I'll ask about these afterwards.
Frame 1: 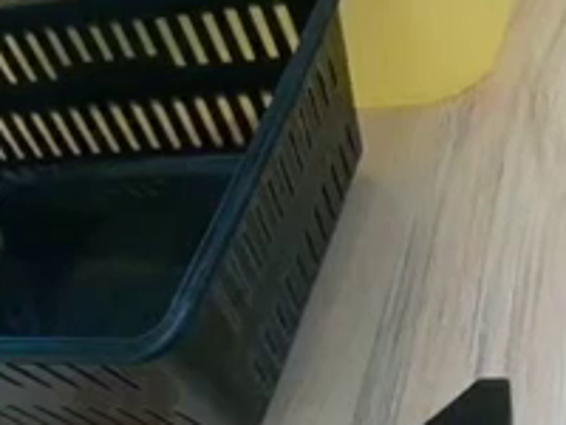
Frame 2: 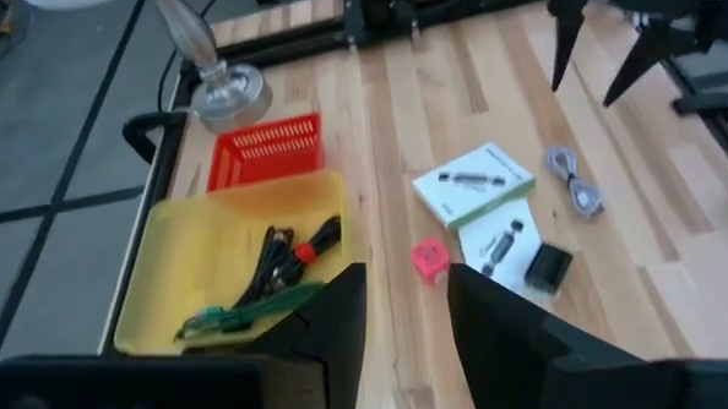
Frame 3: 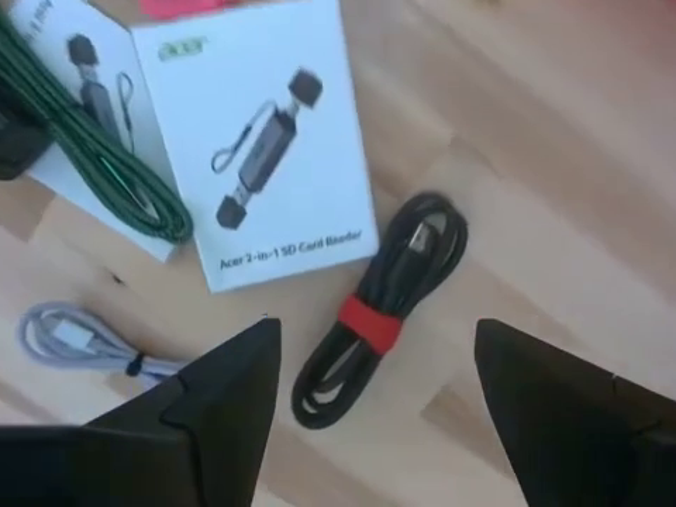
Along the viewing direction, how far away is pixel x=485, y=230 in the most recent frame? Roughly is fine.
235 millimetres
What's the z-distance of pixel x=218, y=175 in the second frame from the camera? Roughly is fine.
537 millimetres
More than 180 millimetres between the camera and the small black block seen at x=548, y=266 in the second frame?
yes
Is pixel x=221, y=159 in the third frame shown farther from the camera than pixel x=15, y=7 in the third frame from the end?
no
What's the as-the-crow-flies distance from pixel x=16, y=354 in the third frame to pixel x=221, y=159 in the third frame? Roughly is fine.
168 millimetres
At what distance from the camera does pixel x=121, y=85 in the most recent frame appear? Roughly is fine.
207 millimetres
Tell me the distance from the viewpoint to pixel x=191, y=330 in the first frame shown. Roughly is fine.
160 millimetres
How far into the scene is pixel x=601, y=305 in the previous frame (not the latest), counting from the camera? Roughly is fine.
382 millimetres
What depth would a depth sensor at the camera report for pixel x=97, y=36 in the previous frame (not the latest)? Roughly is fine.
2980 millimetres
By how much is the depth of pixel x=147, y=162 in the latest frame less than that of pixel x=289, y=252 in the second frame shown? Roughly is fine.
253 millimetres
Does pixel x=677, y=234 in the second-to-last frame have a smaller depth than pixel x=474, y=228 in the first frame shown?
no
